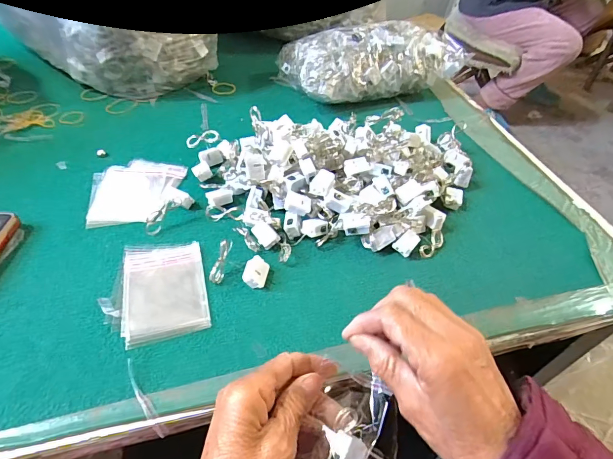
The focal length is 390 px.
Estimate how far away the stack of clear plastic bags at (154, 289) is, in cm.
35.7
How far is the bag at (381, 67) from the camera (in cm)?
63.4
